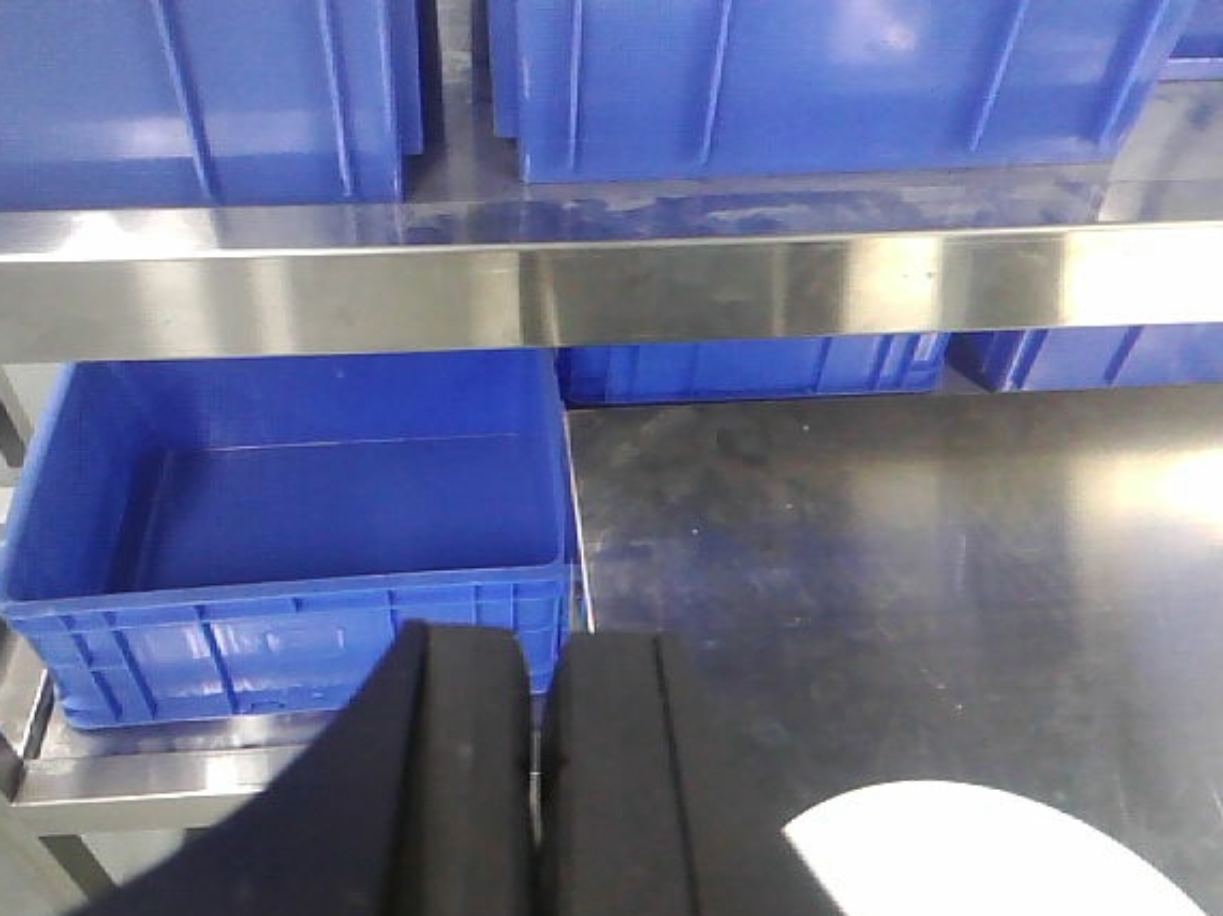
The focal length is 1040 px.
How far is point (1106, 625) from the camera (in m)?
0.434
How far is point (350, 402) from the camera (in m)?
1.057
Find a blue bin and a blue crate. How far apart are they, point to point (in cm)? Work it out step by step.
Blue bin: pixel (634, 86), depth ≈ 47.9 cm
Blue crate: pixel (228, 526), depth ≈ 101.4 cm
Difference across the image ≈ 40.3 cm
Depth difference = 101.4 - 47.9 = 53.5 cm
Distance = √(difference across the image² + depth difference²) = √(40.3² + 53.5²) = 67.0 cm
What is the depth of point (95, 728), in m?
0.863
